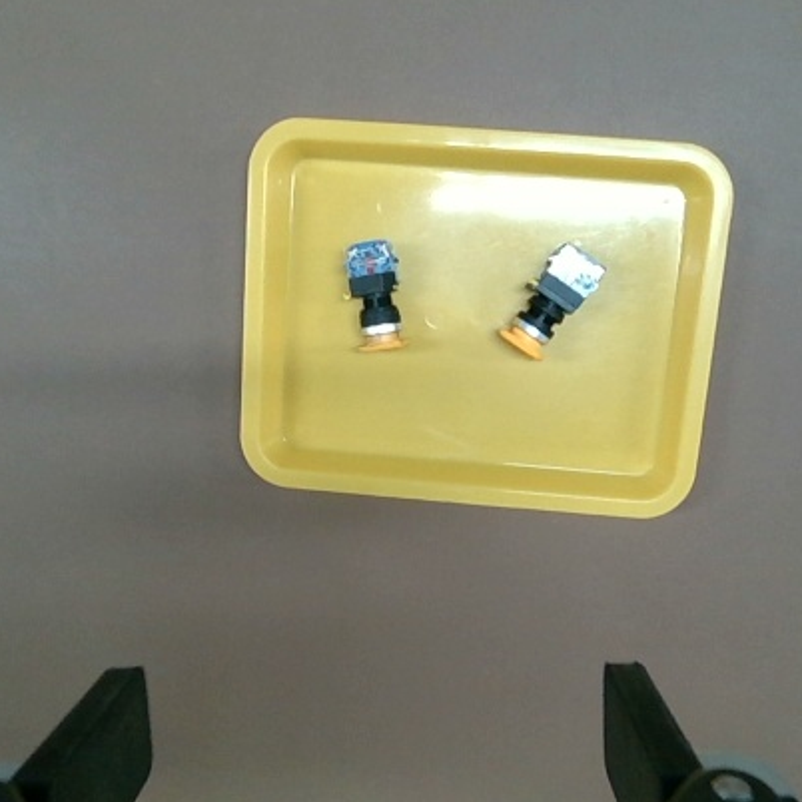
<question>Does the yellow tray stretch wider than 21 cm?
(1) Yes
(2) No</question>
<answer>(1)</answer>
